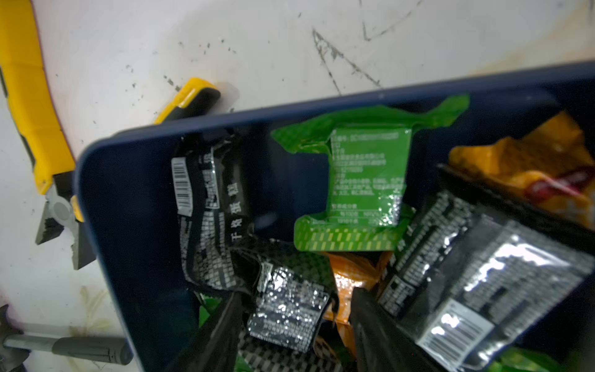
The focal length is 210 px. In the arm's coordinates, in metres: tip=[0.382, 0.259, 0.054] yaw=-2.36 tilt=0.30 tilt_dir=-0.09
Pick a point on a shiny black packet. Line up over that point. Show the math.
Shiny black packet: at (286, 309)
Going straight down, the gripper lands at: (295, 301)
Gap right in the image ≈ -0.003 m
Gap up in the image ≈ -0.001 m
Image right, in the arm's axes = (cos(yaw), sin(yaw)) = (cos(-2.36), sin(-2.36)) = (-0.710, -0.704)
Image up, in the arm's axes = (-sin(yaw), cos(yaw)) = (0.704, -0.710)
Move = gap right × image right + gap up × image up = -0.003 × (-0.710, -0.704) + (-0.001) × (0.704, -0.710) = (0.001, 0.003) m
New position = tip + move = (0.382, 0.259) + (0.001, 0.003) = (0.383, 0.262) m
Distance to move = √(0.001² + 0.003²) = 0.003 m
Lined up before the move (within 0.02 m)? 0.003 < 0.02, so yes
